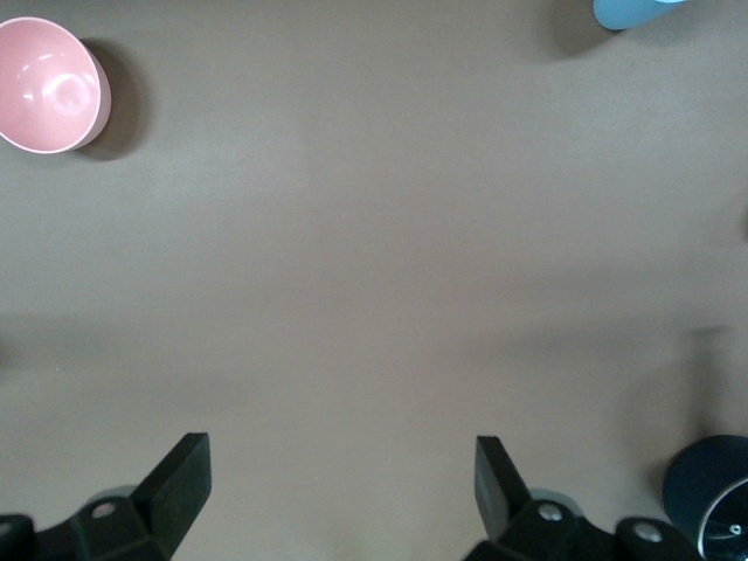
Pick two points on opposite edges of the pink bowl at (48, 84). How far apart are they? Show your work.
True size ≈ 13.3 cm
Opposite edges: (55, 23), (55, 152)
Apparent size = 152 - 23 = 129 px
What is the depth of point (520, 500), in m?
0.11
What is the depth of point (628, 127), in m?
0.51
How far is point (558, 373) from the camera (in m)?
0.57
